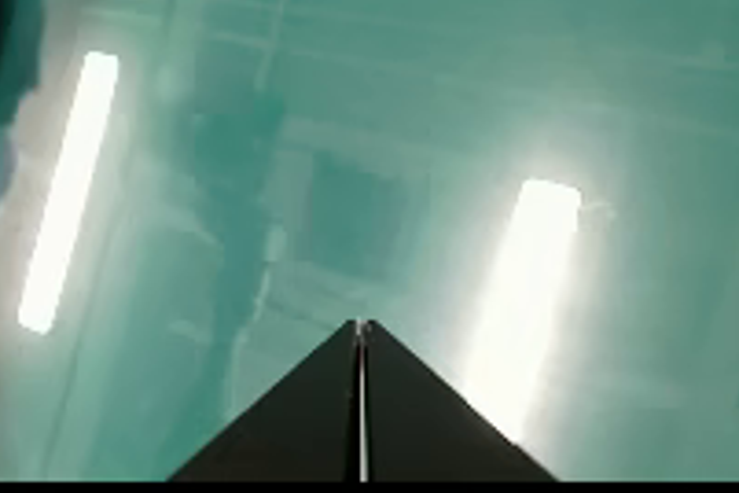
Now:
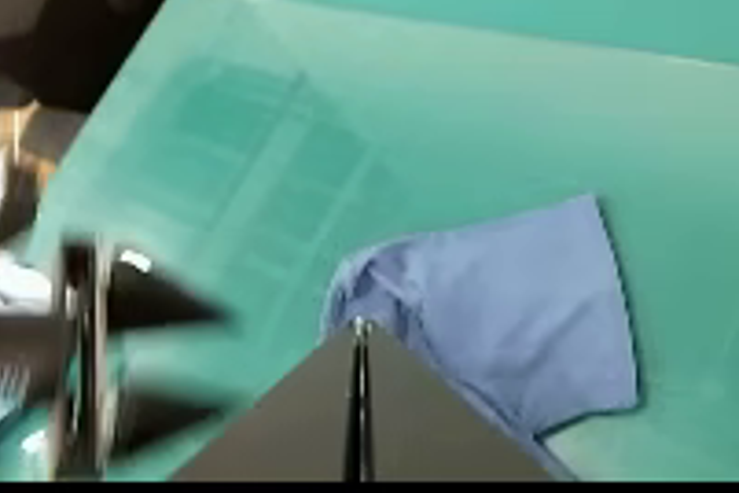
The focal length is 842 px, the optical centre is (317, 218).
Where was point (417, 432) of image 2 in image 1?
on the gripper
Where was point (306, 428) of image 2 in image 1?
on the gripper
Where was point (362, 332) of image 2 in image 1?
on the gripper
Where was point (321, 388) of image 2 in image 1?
on the gripper
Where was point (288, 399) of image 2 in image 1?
on the gripper
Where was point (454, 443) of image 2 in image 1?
on the gripper
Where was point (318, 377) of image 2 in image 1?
on the gripper
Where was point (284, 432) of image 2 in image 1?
on the gripper
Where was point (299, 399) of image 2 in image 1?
on the gripper
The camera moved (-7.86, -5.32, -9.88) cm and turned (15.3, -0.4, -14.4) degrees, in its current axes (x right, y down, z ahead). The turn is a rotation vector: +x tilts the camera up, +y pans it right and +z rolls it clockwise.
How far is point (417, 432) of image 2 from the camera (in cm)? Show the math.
Same point in image 1: it moves with the camera, so can't triangulate
Depth by eye ≈ 11.6 cm
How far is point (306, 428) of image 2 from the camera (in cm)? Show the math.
Same point in image 1: it moves with the camera, so can't triangulate
Depth by eye ≈ 11.8 cm
